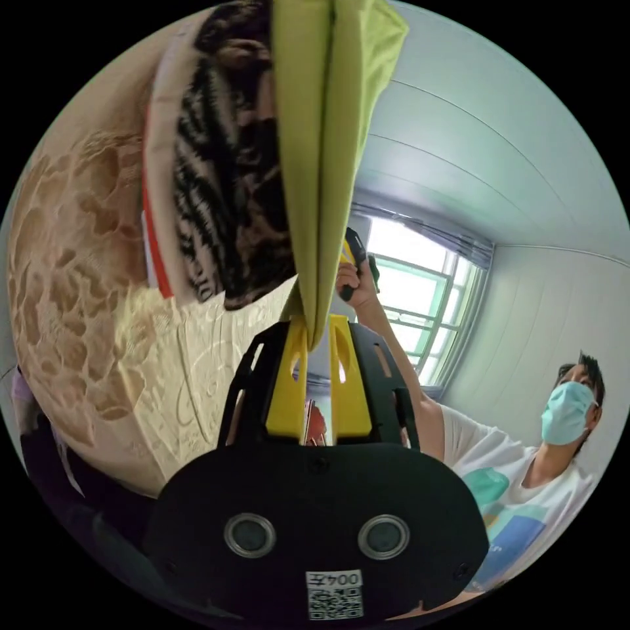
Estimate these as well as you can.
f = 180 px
**Work out how far pixel [464, 402] is from the camera's viewpoint. I need it in metres. Just the number.**
2.1

**How far is pixel [171, 390] from where the picture was taken? I need it in metres. Just the number.**
0.2

**Report the depth value at pixel [405, 302]. I need it in metres. Just the number.**
2.4

**Tell me the distance from the camera to pixel [388, 205]. I need it in metres. Just the number.**
1.9

